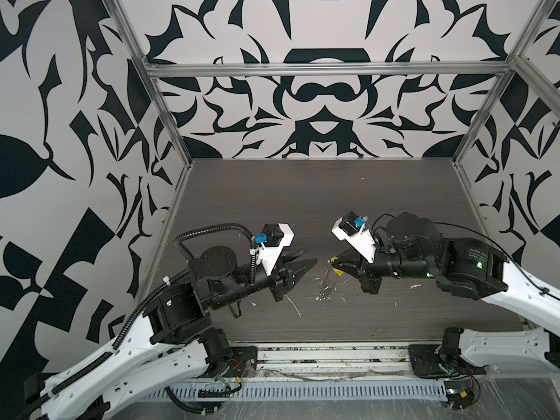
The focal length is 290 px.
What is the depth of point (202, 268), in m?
0.429
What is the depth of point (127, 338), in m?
0.438
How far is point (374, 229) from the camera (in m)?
0.508
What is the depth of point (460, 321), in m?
0.831
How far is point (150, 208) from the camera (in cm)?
100.6
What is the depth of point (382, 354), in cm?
76.8
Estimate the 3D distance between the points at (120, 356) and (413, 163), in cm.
117.2
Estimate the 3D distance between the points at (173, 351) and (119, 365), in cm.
19.8
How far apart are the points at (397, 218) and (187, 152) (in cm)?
105.9
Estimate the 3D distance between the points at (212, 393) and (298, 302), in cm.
30.6
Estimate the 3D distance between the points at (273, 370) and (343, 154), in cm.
84.7
